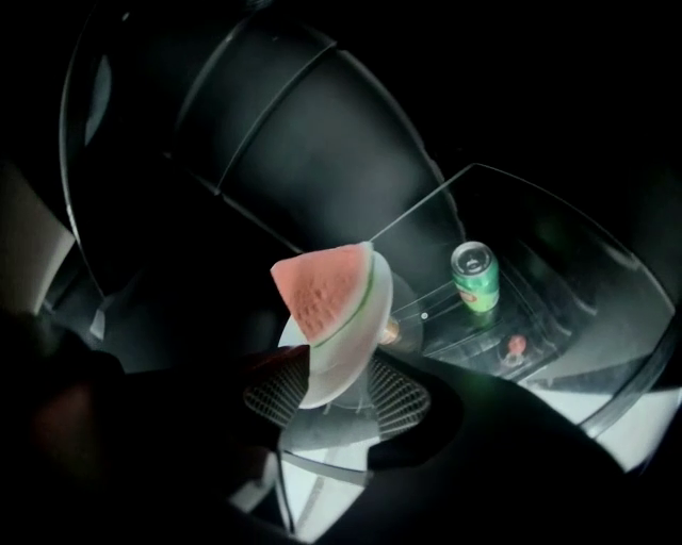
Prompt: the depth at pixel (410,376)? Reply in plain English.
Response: The distance between the camera and pixel (410,376) comes out to 2.4 inches.

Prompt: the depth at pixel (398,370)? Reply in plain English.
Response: The distance between the camera and pixel (398,370) comes out to 2.7 inches.

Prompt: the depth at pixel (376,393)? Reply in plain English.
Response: The distance between the camera and pixel (376,393) comes out to 3.3 inches.

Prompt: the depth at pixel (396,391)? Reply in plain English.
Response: The distance between the camera and pixel (396,391) comes out to 2.7 inches.

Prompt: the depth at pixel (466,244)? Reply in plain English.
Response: The distance between the camera and pixel (466,244) comes out to 7.1 inches.

